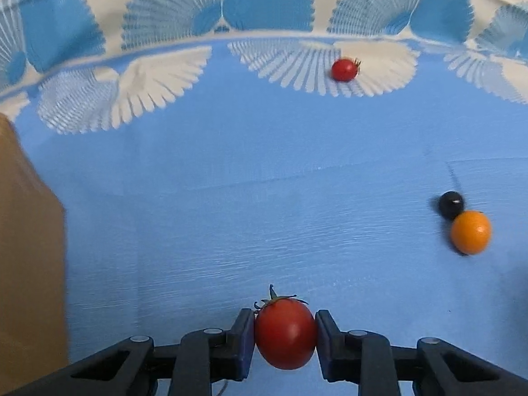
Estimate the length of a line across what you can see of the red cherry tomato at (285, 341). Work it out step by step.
Physical size ≈ 3.1 cm
Edge pixels: (285, 295), (285, 370)
Apparent size = 370 - 295 = 75 px
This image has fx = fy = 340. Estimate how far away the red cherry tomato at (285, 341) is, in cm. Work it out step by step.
Depth = focal length · physical size / apparent size = 340 · 3.1 / 75 = 14.1 cm
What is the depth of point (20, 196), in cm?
19.0
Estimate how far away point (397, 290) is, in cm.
25.3
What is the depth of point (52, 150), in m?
0.314
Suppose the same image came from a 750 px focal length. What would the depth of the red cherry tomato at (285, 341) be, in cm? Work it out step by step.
Depth = focal length · physical size / apparent size = 750 · 3.1 / 75 = 31.0 cm
